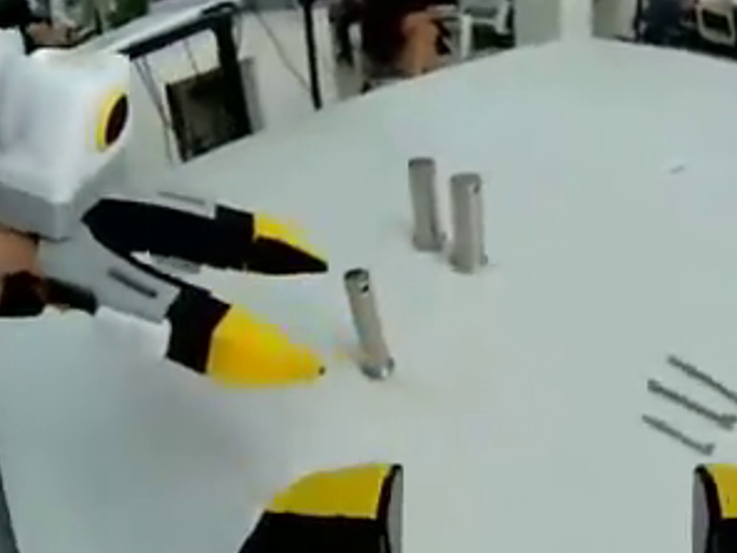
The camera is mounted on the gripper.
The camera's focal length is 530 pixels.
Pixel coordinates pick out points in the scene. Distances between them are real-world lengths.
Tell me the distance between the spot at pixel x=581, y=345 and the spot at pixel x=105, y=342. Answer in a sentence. The distance from the spot at pixel x=581, y=345 to the spot at pixel x=105, y=342 is 316 mm.
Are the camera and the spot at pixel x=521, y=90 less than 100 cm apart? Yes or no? Yes
